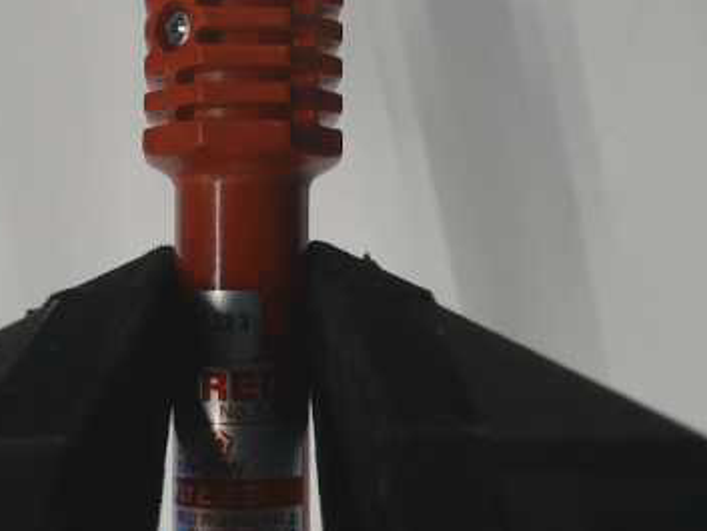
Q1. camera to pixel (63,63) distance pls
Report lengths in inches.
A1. The camera is 8.2 inches from pixel (63,63).

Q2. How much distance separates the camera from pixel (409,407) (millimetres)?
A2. Its depth is about 97 millimetres.

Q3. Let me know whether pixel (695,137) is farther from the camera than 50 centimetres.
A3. nope

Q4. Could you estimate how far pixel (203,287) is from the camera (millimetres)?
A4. Somewhere near 153 millimetres.

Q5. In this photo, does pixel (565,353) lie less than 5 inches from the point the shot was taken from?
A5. nope

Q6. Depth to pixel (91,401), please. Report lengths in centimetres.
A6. Its depth is about 9.7 centimetres.

